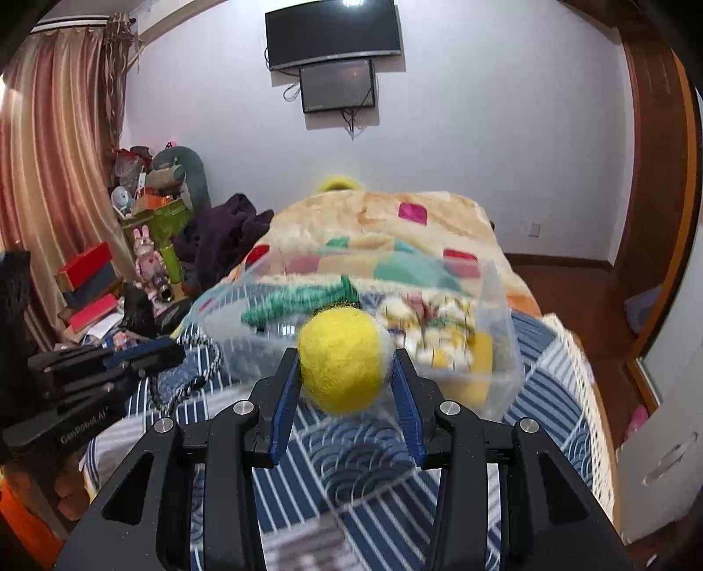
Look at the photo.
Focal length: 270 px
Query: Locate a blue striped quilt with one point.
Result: (352, 461)
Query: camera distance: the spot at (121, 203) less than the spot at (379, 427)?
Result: No.
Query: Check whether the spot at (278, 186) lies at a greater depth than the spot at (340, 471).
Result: Yes.
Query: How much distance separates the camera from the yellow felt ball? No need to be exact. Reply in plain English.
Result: From the look of it, the yellow felt ball is 4 inches from the camera.
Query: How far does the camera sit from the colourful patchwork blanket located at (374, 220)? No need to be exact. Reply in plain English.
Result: The range from the camera to the colourful patchwork blanket located at (374, 220) is 28 inches.
